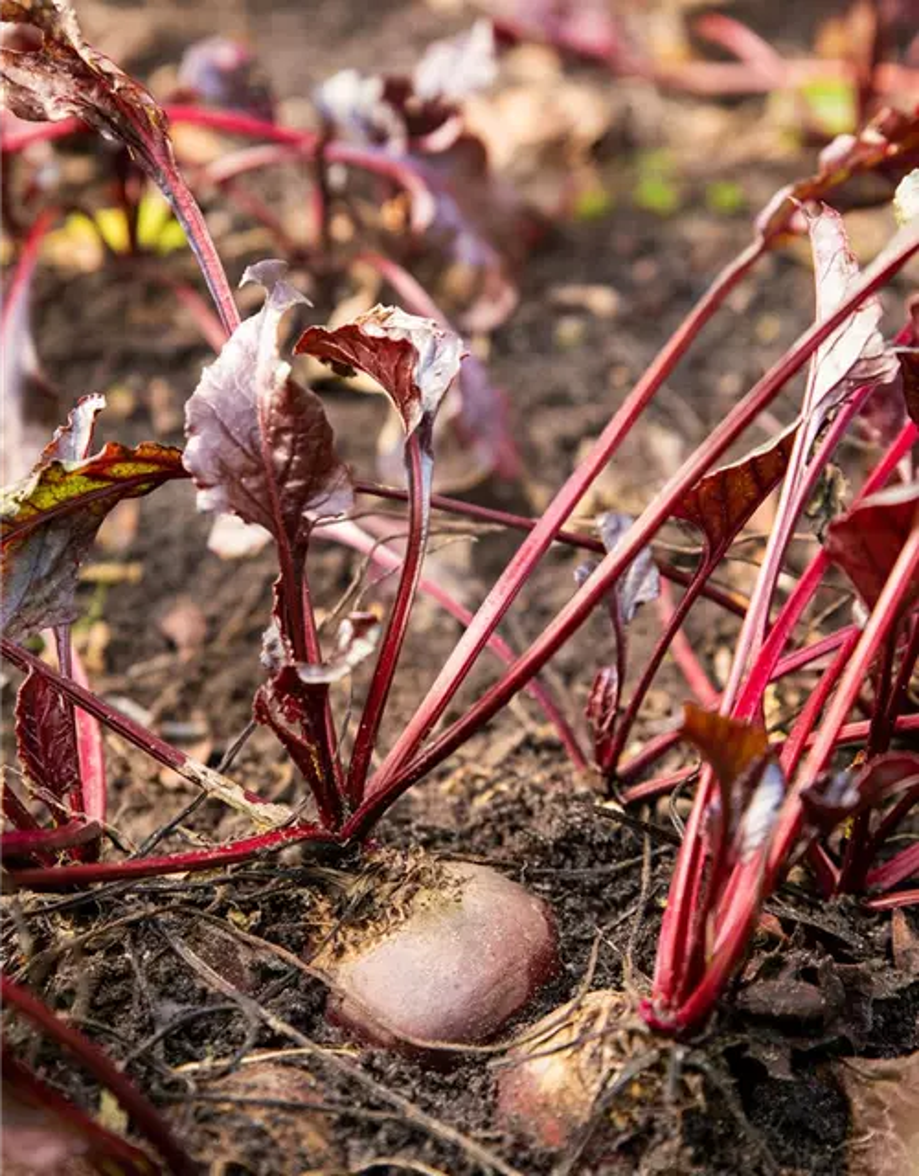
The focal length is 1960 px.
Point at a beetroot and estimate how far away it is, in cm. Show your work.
Location: (442, 960)
Edges: (328, 1009), (550, 912)
Size in pixels = √((550 - 328)² + (1009 - 912)²) = 242 px
Physical size ≈ 6.6 cm
Depth = focal length · physical size / size in pixels = 1960 · 6.6 / 242 = 53.5 cm
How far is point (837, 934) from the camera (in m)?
0.550
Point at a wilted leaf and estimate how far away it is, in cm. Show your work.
Location: (265, 430)
Edges: (243, 276), (280, 541)
Size in pixels = √((280 - 243)² + (541 - 276)²) = 268 px
Physical size ≈ 7.1 cm
Depth = focal length · physical size / size in pixels = 1960 · 7.1 / 268 = 51.9 cm
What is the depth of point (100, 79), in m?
0.571
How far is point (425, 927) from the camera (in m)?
0.541
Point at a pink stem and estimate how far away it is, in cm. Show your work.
Location: (555, 522)
Edges: (374, 792), (760, 241)
Size in pixels = √((760 - 374)² + (792 - 241)²) = 673 px
Physical size ≈ 19.2 cm
Depth = focal length · physical size / size in pixels = 1960 · 19.2 / 673 = 55.9 cm
